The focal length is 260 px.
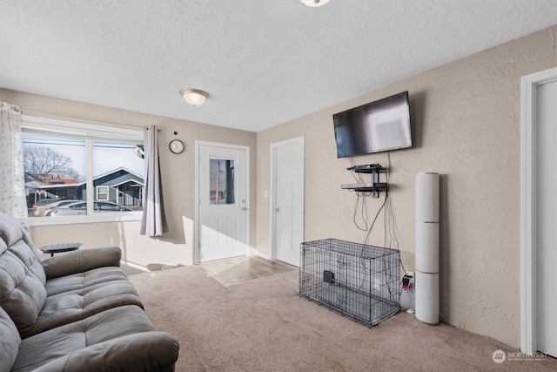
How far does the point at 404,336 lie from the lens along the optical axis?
2.20 meters

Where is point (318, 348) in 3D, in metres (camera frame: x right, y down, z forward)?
(0.31, 1.26, 2.04)

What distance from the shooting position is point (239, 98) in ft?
11.0

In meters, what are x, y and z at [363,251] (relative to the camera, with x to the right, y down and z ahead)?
(0.97, 0.75, 2.99)

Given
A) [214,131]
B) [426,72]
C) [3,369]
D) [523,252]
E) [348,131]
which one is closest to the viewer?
[3,369]

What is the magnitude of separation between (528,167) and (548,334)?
1.24m

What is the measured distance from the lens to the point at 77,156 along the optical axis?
3533 mm

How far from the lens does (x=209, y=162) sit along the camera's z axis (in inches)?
181

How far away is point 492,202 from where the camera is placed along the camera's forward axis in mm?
2162

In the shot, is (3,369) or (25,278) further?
(25,278)

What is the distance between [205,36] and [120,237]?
121 inches

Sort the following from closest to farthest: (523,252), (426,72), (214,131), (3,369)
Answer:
1. (3,369)
2. (523,252)
3. (426,72)
4. (214,131)

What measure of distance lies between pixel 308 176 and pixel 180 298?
2344 mm

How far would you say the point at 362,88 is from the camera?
302 centimetres

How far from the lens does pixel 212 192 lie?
4.64m

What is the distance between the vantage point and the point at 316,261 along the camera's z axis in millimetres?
3594

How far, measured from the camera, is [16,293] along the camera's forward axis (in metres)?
1.46

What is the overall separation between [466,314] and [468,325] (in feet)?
0.31

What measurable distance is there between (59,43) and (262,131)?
10.6 feet

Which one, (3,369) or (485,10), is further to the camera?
(485,10)

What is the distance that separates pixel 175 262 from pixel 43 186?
2.00 meters

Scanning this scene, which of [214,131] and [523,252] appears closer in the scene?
[523,252]

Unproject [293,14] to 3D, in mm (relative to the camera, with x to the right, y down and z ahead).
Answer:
(103, -1156, 1766)
